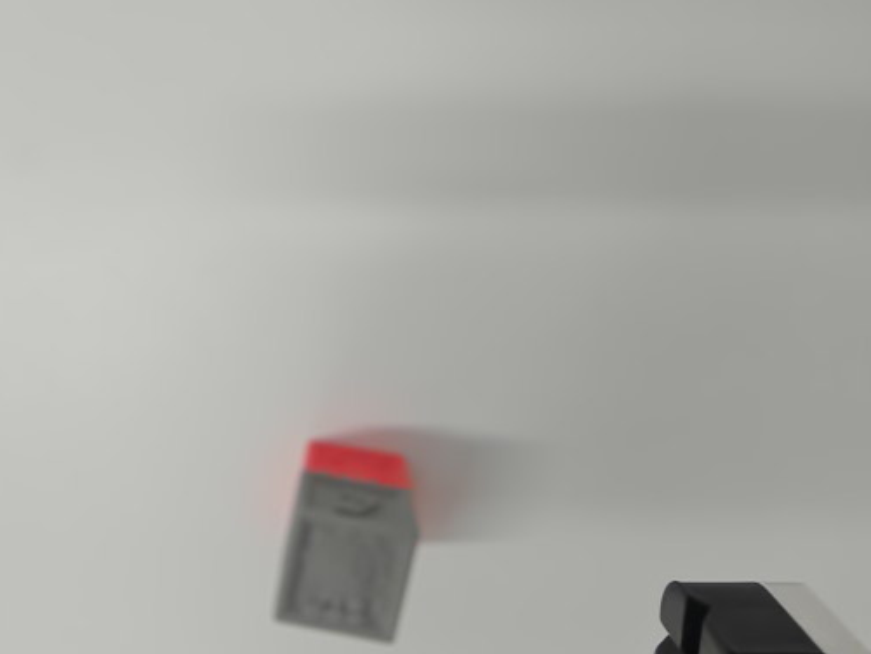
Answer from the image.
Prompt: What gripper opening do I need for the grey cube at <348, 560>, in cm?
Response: ~5 cm.

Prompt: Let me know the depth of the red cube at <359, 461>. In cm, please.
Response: ~46 cm.

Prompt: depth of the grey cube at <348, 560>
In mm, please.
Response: ~383 mm.

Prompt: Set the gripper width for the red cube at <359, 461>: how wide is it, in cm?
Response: ~5 cm.

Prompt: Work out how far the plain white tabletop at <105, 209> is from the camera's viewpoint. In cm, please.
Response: ~46 cm.

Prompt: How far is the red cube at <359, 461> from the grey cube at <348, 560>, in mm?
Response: ~88 mm.

